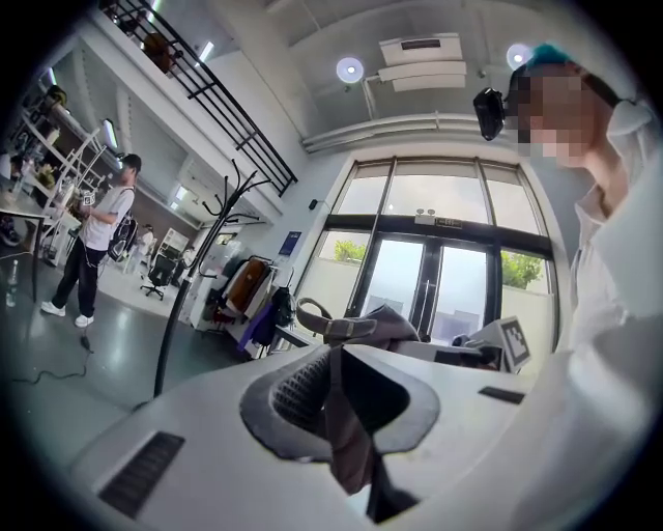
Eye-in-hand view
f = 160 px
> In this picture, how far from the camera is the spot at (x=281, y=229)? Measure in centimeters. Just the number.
272.3
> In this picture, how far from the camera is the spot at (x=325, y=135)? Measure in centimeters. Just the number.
298.3
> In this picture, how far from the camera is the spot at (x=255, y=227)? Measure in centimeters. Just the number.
321.4
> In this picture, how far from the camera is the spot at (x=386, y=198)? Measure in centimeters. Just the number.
245.0
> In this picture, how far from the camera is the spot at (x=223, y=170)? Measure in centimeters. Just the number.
188.7
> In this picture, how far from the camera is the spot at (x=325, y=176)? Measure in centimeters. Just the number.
292.6
